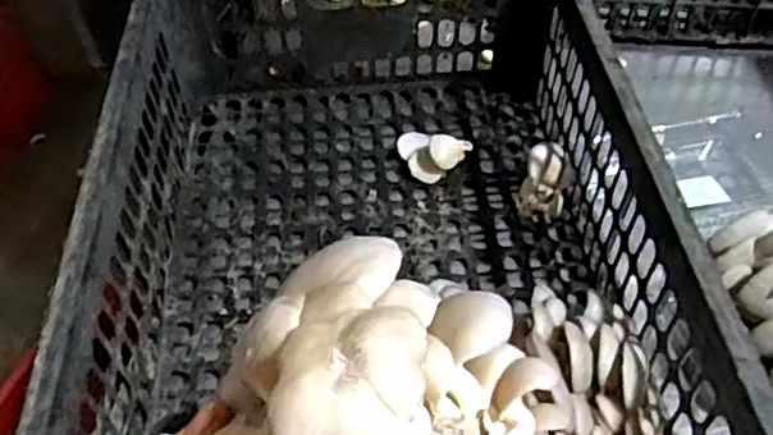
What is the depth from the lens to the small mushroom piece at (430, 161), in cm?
71.7
